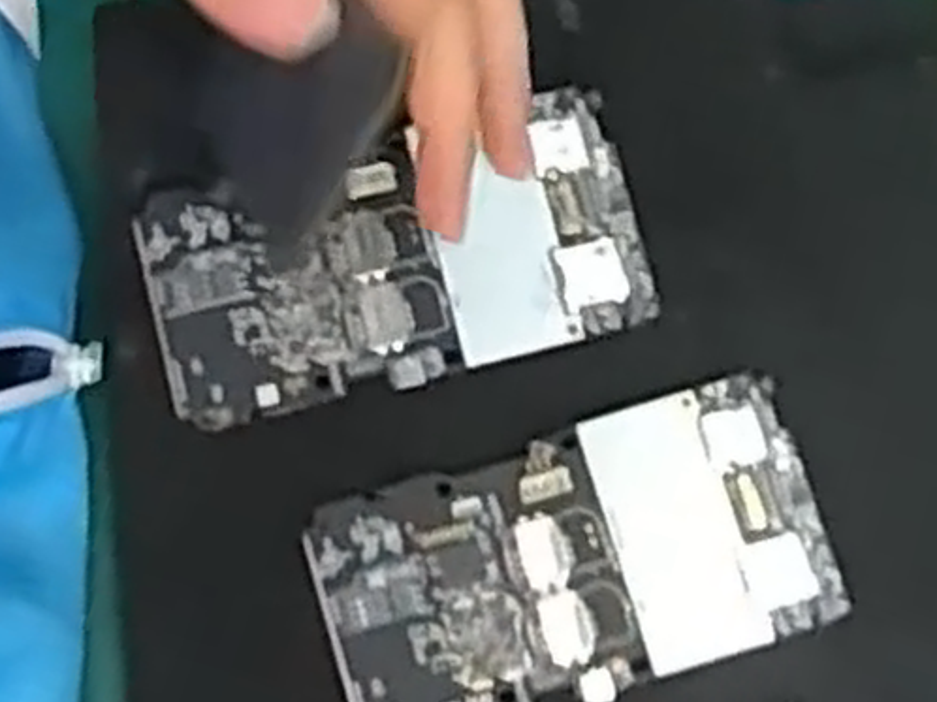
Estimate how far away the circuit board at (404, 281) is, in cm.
37.1
